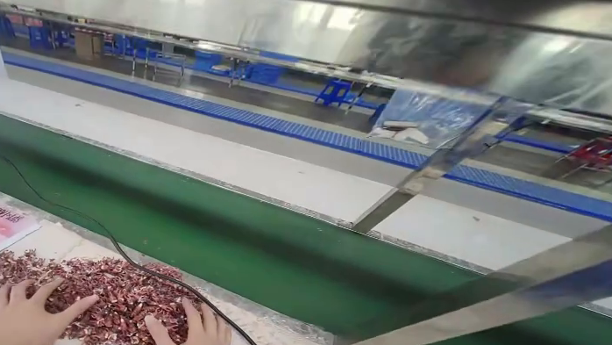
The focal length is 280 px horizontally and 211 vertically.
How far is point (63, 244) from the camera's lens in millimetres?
389

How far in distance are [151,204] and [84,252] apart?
9.82 inches

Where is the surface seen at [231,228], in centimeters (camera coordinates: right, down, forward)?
(-15.6, 17.0, 66.2)

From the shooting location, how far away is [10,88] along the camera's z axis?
3.403ft

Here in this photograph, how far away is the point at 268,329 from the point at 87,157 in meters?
0.765

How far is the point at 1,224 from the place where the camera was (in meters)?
0.362

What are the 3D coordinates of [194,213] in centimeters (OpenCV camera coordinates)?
(-25.0, 12.0, 65.8)

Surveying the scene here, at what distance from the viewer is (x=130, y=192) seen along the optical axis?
24.82 inches

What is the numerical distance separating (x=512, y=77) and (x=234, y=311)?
0.658m

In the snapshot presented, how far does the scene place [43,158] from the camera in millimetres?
613

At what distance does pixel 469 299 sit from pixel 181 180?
67.7 cm

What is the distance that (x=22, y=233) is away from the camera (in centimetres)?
36.6

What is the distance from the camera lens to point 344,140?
15.384ft

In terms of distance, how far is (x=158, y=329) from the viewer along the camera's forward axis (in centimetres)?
28.0

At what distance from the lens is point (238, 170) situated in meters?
0.986

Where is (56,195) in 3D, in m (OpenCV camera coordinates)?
(-0.553, 0.042, 0.503)
